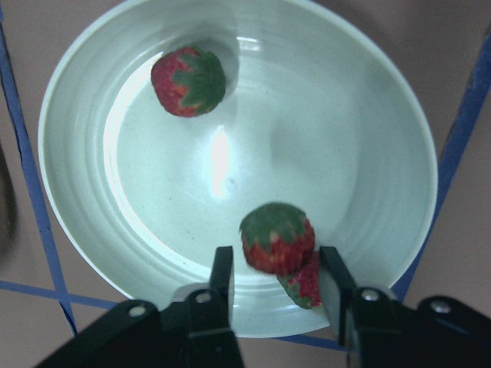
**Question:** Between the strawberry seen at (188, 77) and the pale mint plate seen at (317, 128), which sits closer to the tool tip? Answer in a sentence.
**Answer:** Considering the strawberry seen at (188, 77) and the pale mint plate, the one nearest the gripper tips turns out to be the pale mint plate.

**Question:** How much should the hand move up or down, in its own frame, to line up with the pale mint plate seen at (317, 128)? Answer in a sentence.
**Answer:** The up/down offset of the pale mint plate seen at (317, 128) from the tool axis, in the gripper's frame, is 6.0 cm up.

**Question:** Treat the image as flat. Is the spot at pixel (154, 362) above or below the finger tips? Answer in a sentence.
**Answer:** The spot at pixel (154, 362) appears below the finger tips in the image.

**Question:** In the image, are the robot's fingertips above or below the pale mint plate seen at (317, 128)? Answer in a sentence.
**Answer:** In the image, the robot's fingertips are below the pale mint plate seen at (317, 128).

